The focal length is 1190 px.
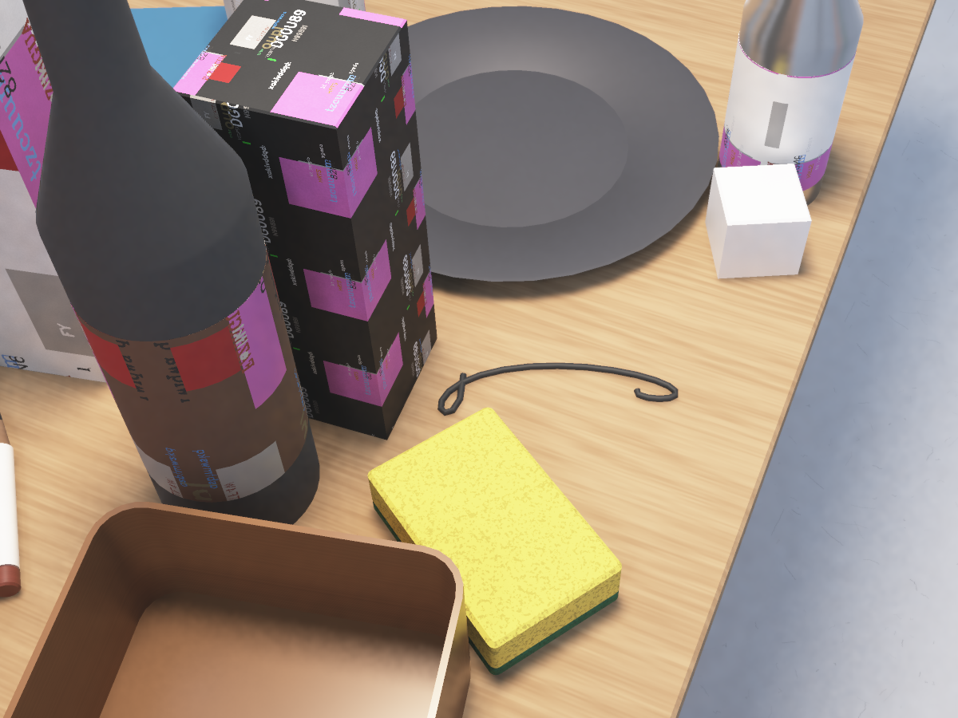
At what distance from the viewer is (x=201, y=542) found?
492 millimetres

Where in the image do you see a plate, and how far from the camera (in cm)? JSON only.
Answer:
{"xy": [552, 141], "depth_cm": 71.1}

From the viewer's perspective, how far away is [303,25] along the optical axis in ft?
1.537

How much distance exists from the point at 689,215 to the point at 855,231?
924mm

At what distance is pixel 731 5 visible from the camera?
0.796 metres

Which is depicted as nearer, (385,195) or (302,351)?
(385,195)

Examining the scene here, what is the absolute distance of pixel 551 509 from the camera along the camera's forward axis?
20.59 inches

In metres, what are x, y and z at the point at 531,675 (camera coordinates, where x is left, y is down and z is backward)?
(-0.022, 0.134, -0.506)

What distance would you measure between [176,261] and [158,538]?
14.4cm

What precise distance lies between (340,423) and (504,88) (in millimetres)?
268

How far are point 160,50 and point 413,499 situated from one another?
40.1cm

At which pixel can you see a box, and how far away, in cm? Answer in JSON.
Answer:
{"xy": [331, 193], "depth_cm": 45.8}

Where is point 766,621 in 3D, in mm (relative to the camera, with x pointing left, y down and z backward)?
(-286, 262, -1190)

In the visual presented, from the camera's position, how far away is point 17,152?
49.4 centimetres

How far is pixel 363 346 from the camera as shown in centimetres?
52.9

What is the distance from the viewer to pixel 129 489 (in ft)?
1.876

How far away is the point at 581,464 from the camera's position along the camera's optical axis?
0.572 meters

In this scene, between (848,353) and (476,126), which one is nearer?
(476,126)

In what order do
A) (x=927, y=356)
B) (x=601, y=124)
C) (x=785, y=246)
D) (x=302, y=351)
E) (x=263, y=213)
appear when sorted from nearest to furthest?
(x=263, y=213)
(x=302, y=351)
(x=785, y=246)
(x=601, y=124)
(x=927, y=356)
